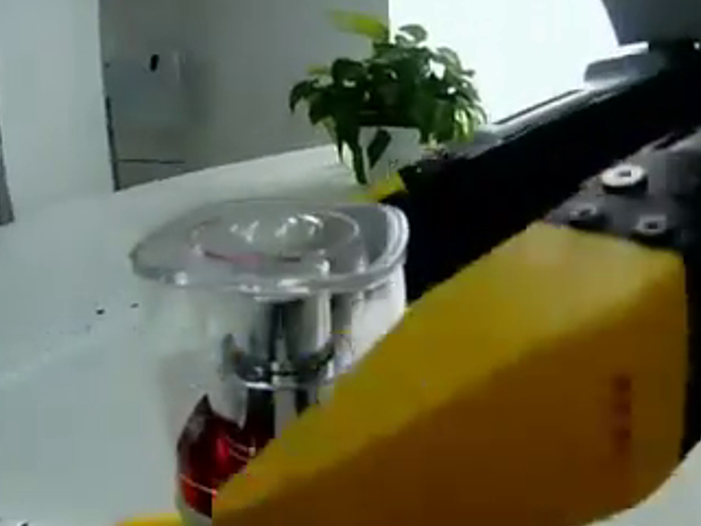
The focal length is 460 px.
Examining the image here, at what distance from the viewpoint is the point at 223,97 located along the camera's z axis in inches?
110.31

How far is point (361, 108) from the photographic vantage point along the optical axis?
0.815 m

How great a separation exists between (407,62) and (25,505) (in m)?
0.838

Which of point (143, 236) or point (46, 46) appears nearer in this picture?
point (143, 236)

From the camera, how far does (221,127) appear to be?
2.879 meters

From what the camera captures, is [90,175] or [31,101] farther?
[90,175]

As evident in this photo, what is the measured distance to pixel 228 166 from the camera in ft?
3.951

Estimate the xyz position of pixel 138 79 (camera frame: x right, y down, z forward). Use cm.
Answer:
(-152.1, -140.1, 297.0)

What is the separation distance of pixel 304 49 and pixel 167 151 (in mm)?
1310

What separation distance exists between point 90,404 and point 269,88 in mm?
2669

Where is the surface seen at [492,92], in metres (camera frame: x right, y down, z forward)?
(0.734, -0.862, 2.150)

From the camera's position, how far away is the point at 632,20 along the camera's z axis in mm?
96

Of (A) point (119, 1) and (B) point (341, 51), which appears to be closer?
(B) point (341, 51)

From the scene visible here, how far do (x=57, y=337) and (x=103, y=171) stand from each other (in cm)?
264.8

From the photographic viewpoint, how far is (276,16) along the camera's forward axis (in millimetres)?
2468

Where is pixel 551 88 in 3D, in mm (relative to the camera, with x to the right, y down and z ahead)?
(1001, -858, 1994)

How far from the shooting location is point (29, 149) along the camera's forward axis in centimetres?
209.0

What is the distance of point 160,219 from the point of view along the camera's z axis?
2.331 feet

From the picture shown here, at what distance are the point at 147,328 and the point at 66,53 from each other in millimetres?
2637

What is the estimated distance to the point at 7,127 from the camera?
76.27 inches

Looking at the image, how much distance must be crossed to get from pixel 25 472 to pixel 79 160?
2.740 metres

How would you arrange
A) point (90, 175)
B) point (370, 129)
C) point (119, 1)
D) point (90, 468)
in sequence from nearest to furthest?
point (90, 468) < point (370, 129) < point (90, 175) < point (119, 1)

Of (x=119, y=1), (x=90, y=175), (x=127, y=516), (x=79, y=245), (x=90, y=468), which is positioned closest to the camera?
(x=127, y=516)
